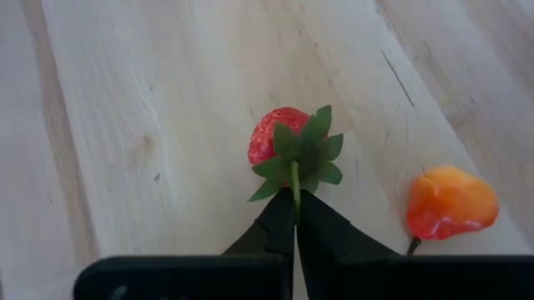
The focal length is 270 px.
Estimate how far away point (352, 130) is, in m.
0.133
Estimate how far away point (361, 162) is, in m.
0.129
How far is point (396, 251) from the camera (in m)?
0.118
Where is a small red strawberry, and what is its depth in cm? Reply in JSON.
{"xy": [288, 116], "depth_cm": 12.2}
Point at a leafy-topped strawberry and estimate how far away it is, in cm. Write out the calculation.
Position in the image: (294, 150)
Edge pixels: (253, 164), (331, 161)
Size in the image = √((331 - 253)² + (164 - 161)²) = 78 px
True size ≈ 3.4 cm
Distance from the camera = focal length × true size / size in the image = 270 × 3.4 / 78 = 11.8 cm
